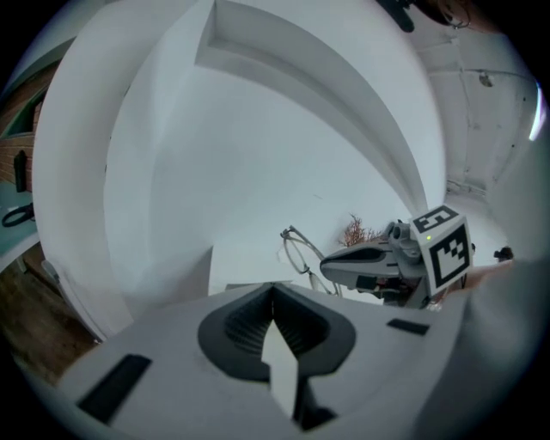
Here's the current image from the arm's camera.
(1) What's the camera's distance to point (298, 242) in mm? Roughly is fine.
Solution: 549 millimeters
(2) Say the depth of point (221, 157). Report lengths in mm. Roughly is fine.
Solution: 344 millimeters
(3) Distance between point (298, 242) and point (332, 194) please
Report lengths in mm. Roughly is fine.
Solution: 256 millimeters
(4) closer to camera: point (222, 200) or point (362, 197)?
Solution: point (222, 200)
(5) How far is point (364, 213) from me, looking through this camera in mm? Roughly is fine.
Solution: 668 millimeters
